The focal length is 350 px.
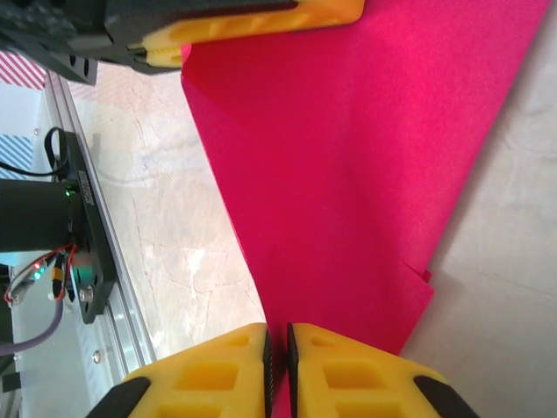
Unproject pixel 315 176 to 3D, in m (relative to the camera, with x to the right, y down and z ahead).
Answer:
(0.011, -0.010, 0.107)

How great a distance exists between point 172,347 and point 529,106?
7.41 inches

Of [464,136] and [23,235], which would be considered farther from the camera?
[23,235]

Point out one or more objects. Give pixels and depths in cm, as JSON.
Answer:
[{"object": "table", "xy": [516, 289], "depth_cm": 7.4}, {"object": "sheet", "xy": [367, 174], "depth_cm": 9.9}]

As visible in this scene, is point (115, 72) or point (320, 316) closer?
point (320, 316)

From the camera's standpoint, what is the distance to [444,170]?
0.085 metres

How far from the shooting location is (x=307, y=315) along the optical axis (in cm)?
10.1

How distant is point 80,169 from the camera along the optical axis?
31.9cm

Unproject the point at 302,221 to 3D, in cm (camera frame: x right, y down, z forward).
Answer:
(0.7, 0.4, 10.7)

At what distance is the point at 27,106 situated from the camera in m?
0.513

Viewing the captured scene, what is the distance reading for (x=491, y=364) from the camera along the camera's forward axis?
77mm

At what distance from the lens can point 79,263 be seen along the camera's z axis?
0.293 meters

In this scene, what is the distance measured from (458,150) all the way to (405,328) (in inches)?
1.85

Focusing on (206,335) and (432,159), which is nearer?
(432,159)

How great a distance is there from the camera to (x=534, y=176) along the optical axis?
7.2 cm

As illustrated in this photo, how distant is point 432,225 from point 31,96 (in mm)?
610

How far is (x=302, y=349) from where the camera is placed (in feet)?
0.240

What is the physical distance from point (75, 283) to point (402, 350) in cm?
30.5
